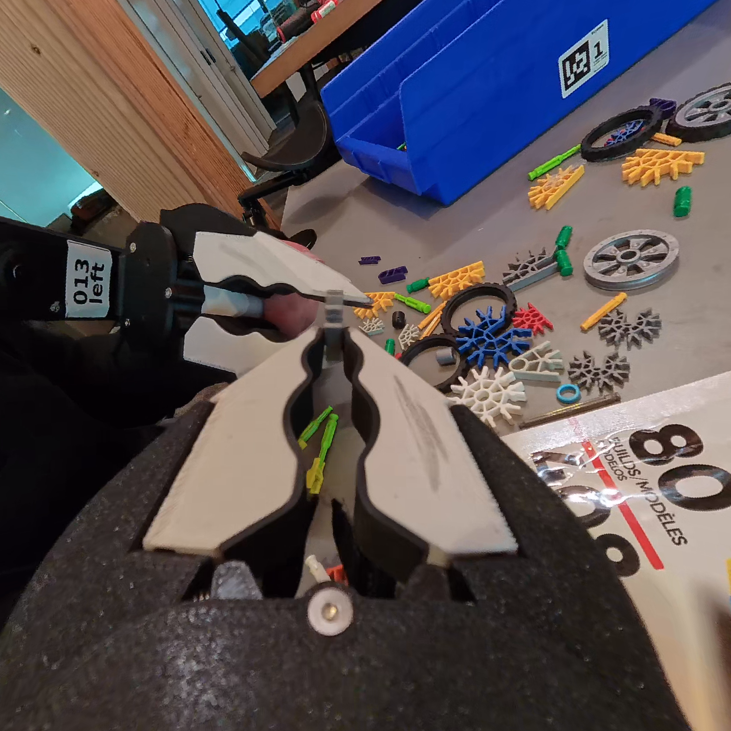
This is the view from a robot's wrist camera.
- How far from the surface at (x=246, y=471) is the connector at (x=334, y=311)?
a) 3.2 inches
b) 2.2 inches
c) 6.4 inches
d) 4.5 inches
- a
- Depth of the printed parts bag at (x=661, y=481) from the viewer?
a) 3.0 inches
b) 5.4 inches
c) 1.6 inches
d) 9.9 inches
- b
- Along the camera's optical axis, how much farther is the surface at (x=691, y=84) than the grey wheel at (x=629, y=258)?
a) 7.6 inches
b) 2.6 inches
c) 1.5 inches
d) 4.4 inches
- b
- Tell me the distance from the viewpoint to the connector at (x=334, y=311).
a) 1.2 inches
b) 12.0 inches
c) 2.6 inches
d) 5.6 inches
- d
